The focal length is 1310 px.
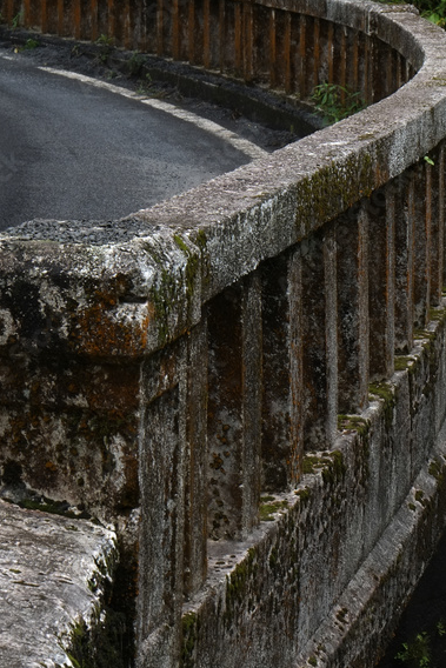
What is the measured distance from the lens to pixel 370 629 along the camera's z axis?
4251 mm

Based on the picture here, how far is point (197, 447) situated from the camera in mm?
2848

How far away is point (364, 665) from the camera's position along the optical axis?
13.7 ft

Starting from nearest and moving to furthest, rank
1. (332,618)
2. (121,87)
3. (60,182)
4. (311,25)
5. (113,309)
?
(113,309), (332,618), (60,182), (311,25), (121,87)

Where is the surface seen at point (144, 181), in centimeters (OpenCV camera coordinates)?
(-46, -88, 768)

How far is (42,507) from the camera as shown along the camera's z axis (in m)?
2.50

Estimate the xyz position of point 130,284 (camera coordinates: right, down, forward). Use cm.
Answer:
(-16, -9, 234)

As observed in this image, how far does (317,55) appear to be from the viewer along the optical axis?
951 centimetres

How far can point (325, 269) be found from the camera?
3804mm

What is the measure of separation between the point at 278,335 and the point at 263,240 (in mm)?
452

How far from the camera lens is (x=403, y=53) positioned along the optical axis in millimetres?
7513

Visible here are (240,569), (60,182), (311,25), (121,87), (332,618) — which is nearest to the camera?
(240,569)

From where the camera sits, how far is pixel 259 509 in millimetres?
3420

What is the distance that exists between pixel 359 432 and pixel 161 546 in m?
1.66

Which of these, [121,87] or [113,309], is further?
[121,87]

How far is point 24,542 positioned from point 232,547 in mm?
940

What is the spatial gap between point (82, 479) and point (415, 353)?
2859mm

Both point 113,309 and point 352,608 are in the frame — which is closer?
point 113,309

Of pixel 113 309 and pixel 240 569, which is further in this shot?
pixel 240 569

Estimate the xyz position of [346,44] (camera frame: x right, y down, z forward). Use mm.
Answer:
(828, -1935, 8878)

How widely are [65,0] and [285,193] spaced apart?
34.2 ft

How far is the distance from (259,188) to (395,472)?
6.14 ft

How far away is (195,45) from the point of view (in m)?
11.4
